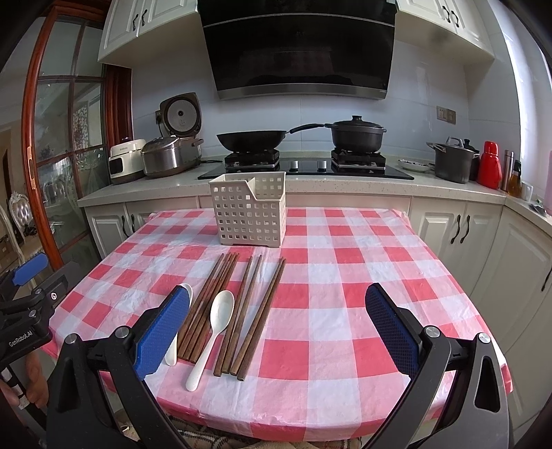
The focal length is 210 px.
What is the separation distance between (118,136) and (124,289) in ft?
4.51

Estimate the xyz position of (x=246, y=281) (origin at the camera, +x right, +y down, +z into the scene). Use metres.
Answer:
(-0.052, 0.091, 0.355)

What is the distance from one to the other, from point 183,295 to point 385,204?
685 mm

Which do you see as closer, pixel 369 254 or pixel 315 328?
pixel 315 328

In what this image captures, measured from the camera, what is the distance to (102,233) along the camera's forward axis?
838 mm

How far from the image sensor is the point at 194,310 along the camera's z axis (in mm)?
288

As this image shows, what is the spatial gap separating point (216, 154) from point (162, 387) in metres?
1.23

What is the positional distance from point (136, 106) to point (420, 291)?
1.75 m

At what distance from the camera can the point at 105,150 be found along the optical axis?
104.7 cm

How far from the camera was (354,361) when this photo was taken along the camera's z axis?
0.20 m

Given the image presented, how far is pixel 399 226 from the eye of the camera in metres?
0.52

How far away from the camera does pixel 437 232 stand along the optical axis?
0.67 meters

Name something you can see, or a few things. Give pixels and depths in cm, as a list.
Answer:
- chopsticks (204, 324): 26.6 cm

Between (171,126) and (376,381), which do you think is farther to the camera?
(171,126)

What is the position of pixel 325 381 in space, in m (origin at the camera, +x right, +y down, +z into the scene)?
(0.053, 0.168, 0.186)

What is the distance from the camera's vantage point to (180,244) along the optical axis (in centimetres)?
48.4

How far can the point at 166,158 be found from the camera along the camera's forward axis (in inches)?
33.44

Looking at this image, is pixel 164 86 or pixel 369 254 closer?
pixel 369 254
